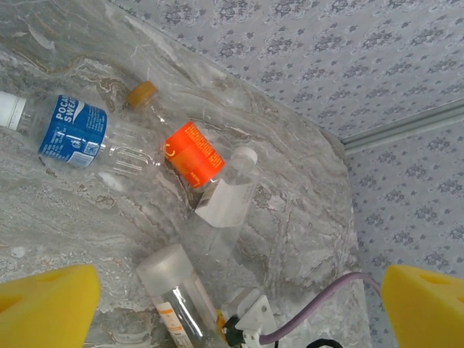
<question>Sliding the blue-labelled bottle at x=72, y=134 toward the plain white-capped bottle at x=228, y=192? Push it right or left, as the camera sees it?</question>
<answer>Right</answer>
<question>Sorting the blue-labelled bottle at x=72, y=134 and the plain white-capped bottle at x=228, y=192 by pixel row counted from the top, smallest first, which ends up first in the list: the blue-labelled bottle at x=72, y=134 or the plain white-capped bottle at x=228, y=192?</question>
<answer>The blue-labelled bottle</answer>
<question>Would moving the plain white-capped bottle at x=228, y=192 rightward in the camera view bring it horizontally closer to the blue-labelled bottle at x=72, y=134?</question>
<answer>No</answer>
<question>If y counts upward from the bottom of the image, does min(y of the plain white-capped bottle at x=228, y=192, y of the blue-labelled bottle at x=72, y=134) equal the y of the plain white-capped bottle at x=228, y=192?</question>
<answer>Yes</answer>
